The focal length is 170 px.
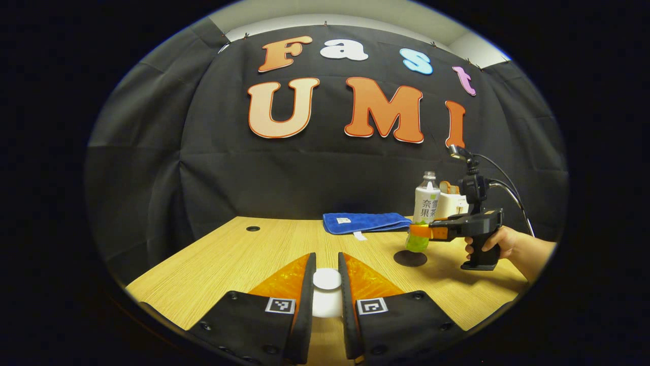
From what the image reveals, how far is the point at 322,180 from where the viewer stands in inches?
26.38

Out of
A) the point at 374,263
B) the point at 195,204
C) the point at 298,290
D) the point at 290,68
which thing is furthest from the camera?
the point at 195,204

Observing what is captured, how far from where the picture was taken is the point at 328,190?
683 millimetres

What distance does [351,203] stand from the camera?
699 mm

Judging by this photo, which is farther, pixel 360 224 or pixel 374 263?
pixel 360 224

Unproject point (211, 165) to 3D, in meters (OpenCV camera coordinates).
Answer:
(-0.512, -0.107, 0.595)

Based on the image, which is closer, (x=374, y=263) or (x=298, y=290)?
(x=298, y=290)

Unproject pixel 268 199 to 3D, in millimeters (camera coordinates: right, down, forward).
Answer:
(-253, 66, 689)

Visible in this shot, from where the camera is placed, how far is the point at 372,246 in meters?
0.469

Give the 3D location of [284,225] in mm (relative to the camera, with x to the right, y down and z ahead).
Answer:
(-171, 186, 651)

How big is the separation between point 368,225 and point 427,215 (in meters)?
0.326

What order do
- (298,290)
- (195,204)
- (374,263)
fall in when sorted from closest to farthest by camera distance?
(298,290) < (374,263) < (195,204)

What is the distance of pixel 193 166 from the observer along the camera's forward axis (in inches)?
22.42

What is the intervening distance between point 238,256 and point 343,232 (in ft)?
1.237

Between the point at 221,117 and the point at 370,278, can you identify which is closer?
the point at 370,278

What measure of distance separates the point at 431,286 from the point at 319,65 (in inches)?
37.43

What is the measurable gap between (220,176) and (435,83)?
1.183 meters

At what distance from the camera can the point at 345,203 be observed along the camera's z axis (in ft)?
2.295

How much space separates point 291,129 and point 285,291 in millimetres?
642

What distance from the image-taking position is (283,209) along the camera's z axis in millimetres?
710

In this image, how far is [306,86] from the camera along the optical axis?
0.564 meters

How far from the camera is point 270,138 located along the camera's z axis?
2.026 feet

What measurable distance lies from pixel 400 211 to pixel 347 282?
0.715 m
